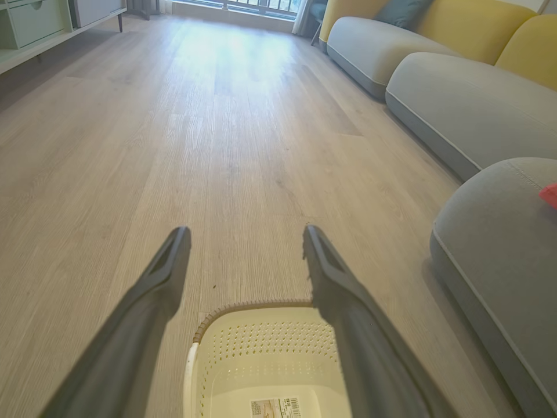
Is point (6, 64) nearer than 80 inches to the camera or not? yes
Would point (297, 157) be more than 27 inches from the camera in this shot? yes
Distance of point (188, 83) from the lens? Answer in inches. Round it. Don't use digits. sixty inches
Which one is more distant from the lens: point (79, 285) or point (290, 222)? point (290, 222)
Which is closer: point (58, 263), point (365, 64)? point (58, 263)
